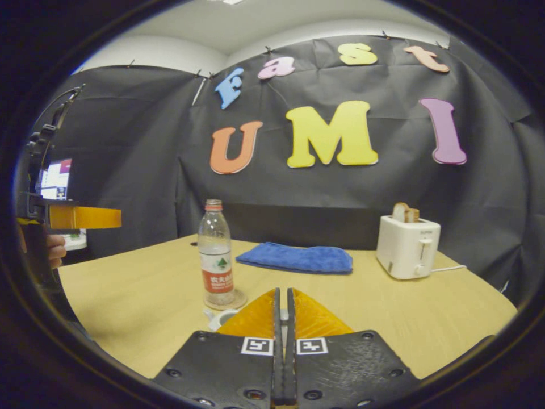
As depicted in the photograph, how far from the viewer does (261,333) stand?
75mm

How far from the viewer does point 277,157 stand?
0.76 metres

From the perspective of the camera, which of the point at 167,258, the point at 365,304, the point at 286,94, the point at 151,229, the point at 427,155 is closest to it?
the point at 365,304

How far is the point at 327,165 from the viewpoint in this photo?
65.2cm

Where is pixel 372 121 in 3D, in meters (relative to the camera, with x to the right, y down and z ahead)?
(0.369, -0.359, 0.550)

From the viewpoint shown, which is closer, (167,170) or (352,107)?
(352,107)

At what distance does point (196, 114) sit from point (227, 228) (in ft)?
3.92

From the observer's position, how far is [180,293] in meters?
0.34

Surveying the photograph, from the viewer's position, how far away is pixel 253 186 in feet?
2.64

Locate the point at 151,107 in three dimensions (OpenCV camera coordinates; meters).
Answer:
(-0.847, -0.750, 0.870)

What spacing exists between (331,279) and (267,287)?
6.61 inches

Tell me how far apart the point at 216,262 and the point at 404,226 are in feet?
1.37

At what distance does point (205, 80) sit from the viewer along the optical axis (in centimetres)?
114.4

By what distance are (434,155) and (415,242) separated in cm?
37.9

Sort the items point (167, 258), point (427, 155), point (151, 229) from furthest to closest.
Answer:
point (151, 229) > point (167, 258) > point (427, 155)

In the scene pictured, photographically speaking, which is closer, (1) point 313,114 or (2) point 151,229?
(1) point 313,114

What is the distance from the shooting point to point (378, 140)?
21.39 inches

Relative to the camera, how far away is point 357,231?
60.7cm

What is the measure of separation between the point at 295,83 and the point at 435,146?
72.8 centimetres

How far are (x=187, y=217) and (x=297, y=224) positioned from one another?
0.68 metres

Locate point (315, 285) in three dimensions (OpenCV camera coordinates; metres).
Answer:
(0.104, 0.227, 0.402)

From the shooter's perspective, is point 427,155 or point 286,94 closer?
point 427,155

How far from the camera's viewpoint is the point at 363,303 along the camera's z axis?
0.957 ft
